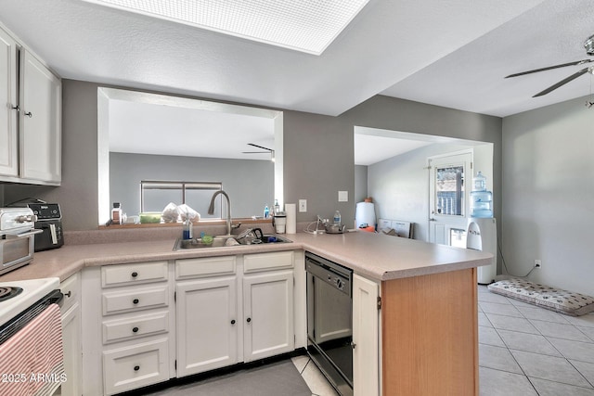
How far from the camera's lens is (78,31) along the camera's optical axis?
133cm

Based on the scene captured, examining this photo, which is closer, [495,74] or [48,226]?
[48,226]

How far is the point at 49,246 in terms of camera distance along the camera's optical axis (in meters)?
1.62

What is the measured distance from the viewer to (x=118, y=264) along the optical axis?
145 centimetres

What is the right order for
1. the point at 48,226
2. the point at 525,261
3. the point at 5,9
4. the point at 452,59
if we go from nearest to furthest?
the point at 5,9, the point at 48,226, the point at 452,59, the point at 525,261

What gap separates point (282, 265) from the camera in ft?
5.96

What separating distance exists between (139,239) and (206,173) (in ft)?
13.6

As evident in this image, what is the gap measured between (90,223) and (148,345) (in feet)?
3.38

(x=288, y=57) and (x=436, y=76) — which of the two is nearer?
(x=288, y=57)

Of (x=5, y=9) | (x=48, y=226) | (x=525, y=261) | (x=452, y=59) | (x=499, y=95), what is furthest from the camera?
(x=525, y=261)

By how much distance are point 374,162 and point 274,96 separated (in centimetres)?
489

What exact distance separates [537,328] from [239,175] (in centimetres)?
560

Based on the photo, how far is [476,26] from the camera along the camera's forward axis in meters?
1.28

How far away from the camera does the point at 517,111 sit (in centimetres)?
337

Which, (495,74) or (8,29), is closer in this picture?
(8,29)

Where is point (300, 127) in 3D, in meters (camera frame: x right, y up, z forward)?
(0.03, 0.70, 2.51)

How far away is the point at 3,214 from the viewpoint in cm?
114

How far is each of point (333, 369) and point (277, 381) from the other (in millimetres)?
394

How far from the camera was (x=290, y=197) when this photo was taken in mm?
2475

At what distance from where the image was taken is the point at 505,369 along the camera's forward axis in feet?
5.80

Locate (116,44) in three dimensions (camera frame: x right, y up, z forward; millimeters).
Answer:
(-1020, 871, 1433)

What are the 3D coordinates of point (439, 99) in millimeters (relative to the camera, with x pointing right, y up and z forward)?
(1624, 1122, 2891)
